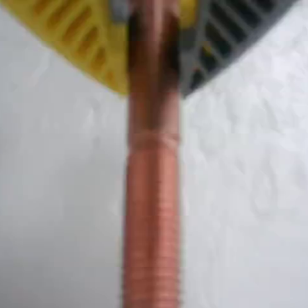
Operator: Guess how far the point at (192, 40) is from the lens. A rough figure will do. Tell me briefly.
Robot: Depth: 3 inches.
Operator: What depth would a depth sensor at the camera report for the point at (68, 35)? A rough figure will do. Tell me briefly.
Robot: 3 inches, roughly.
Operator: I'd like the distance from the camera to the point at (144, 32). A rough figure will do. Tell me briefly.
Robot: Somewhere near 3 inches.
Operator: Give the depth of the point at (194, 57) relative to the camera. A rough figure will do. Answer in a sentence.
Robot: It's about 3 inches away.
